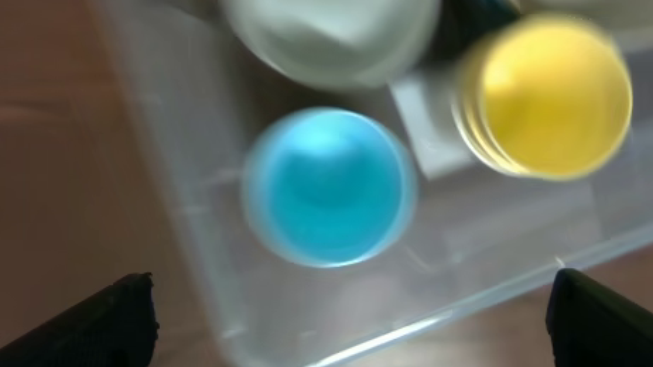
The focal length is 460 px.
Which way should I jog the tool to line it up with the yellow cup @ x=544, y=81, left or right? right
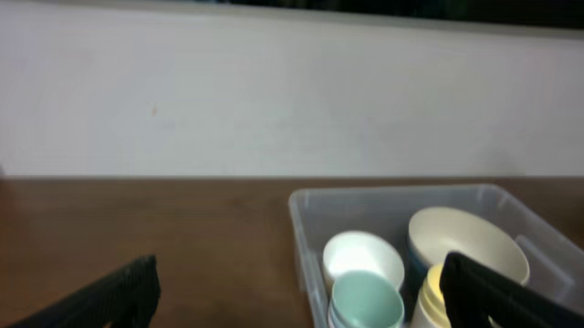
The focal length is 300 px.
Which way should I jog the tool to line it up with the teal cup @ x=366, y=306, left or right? right
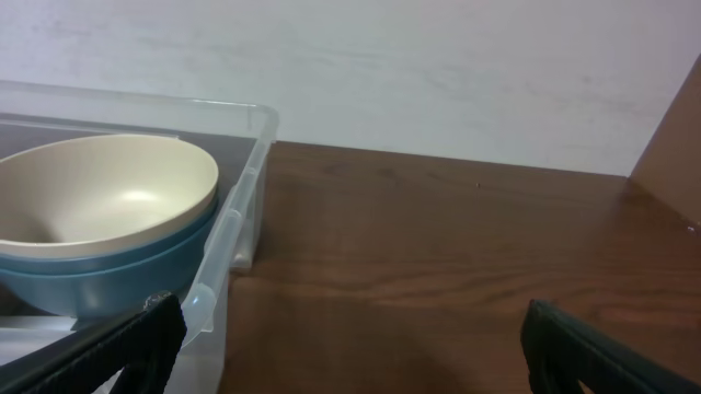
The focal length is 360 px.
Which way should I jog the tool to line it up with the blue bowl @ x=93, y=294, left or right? left
